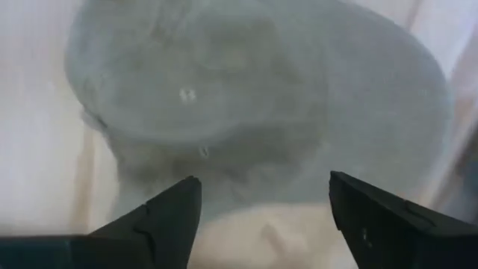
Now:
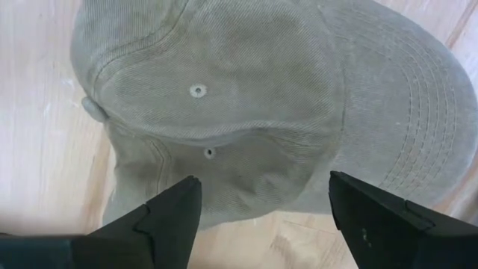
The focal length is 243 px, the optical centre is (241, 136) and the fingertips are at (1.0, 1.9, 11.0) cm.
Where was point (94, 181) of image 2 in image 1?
[80, 180]
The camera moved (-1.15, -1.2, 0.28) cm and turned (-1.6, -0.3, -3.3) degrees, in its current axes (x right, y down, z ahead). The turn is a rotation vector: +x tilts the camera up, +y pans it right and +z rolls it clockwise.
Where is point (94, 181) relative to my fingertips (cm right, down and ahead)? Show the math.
Same point in image 1: (80, 180)
Lens distortion: small
Without the rotation = (80, 180) rotated by (1.6, 0.3, 3.3) degrees = (80, 164)
Parallax in y = 164 − 181 = -17 px
Pixels from centre = 164 − 136 = 28 px
Depth = (focal length × move down − pixels from centre × move ahead) / parallax = (243 × (-1.2) − 28 × 0.28) / (-17) = (-291.6 − 7.84) / (-17) = -299.44 / (-17) = 17.6 cm
Right of the camera ≈ -10.8 cm
Down from the camera ≈ 3.2 cm
From the fingertips = (right, down, depth) − fingertips = (-10.8, 3.2, 17.6) − (1.0, 1.9, 11.0) = (-11.8, 1.3, 6.6) cm
Between the fingers? no
